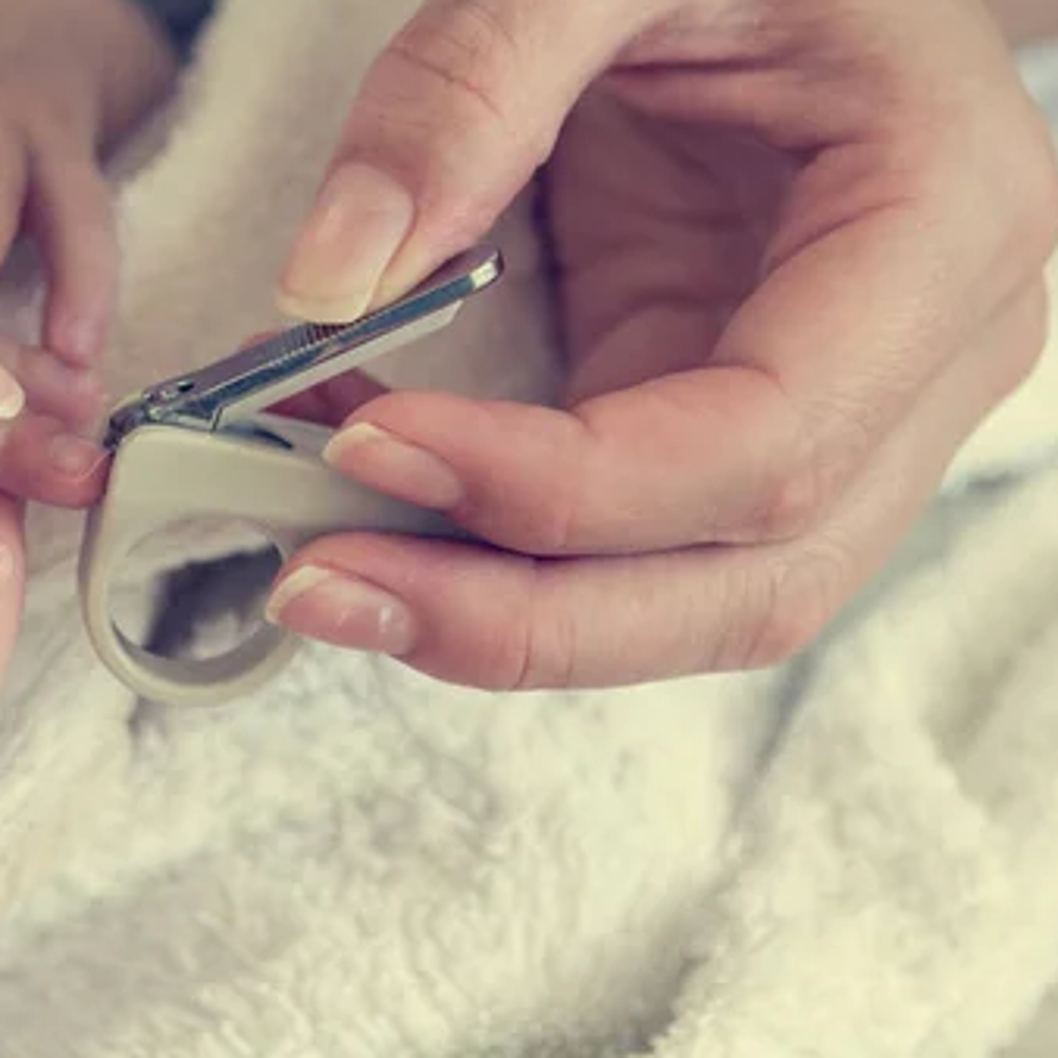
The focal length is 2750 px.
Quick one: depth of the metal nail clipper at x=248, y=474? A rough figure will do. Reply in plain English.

217 millimetres or so.

